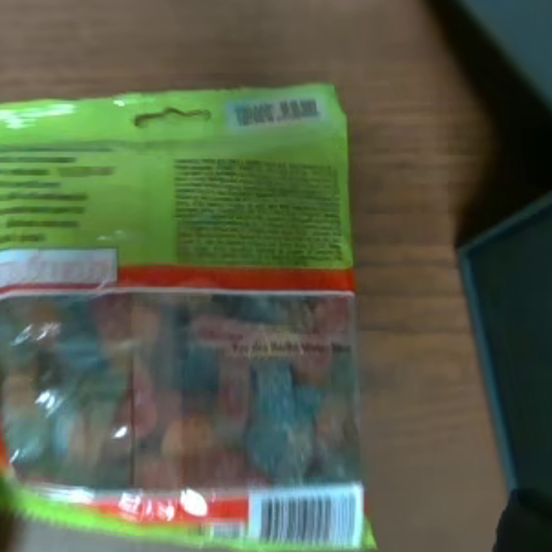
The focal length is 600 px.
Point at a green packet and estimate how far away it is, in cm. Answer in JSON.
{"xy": [170, 435], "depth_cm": 18.8}
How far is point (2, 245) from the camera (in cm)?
19.7
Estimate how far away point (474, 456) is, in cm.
22.5
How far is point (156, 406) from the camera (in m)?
0.19
